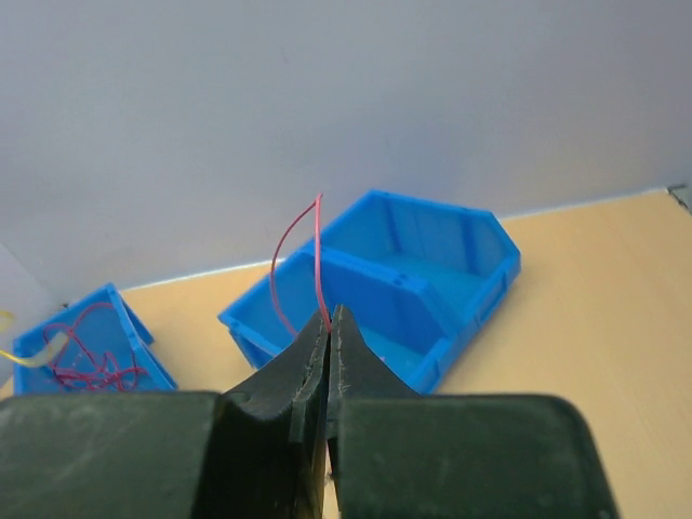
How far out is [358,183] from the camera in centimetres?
68.4

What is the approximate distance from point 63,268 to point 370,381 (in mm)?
992

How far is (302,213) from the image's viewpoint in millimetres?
724

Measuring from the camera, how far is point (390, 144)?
63.7 centimetres

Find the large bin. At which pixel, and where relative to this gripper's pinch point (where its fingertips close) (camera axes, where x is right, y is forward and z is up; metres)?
[433, 270], offset (0.131, 0.483, 0.007)

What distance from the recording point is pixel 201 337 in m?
0.662

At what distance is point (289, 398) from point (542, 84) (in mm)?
616

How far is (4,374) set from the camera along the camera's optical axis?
2.476ft

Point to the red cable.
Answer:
[317, 254]

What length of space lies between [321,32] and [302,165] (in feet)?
0.643

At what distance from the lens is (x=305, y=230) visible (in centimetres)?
75.4

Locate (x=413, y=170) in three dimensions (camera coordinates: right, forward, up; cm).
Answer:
(10.1, 66.1, 14.3)

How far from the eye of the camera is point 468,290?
1.904ft

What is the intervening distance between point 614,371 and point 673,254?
209mm

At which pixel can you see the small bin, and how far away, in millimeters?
(135, 346), 516 millimeters

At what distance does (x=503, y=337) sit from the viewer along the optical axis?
0.509 meters

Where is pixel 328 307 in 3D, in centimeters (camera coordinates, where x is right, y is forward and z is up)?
(-2.9, 62.5, -6.6)

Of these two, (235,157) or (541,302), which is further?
(235,157)

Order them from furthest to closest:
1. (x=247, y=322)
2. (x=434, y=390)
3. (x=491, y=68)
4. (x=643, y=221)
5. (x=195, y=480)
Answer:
1. (x=643, y=221)
2. (x=491, y=68)
3. (x=247, y=322)
4. (x=434, y=390)
5. (x=195, y=480)

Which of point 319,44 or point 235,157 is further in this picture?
point 235,157
